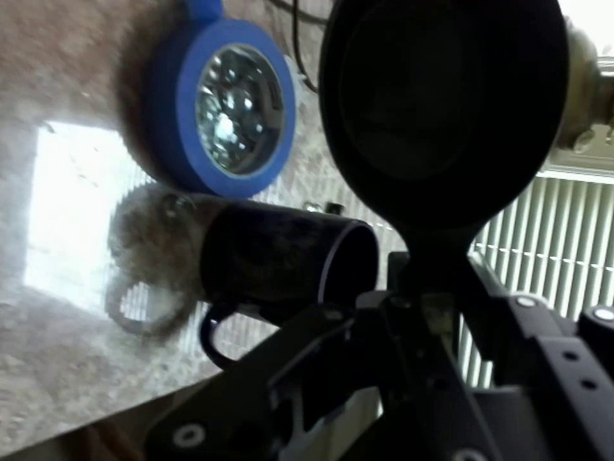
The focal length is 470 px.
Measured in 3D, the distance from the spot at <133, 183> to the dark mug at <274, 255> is 9 cm.
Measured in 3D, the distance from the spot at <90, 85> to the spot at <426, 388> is 22 cm.
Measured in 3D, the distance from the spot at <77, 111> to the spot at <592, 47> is 39 cm.
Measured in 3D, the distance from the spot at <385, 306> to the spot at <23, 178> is 18 cm.
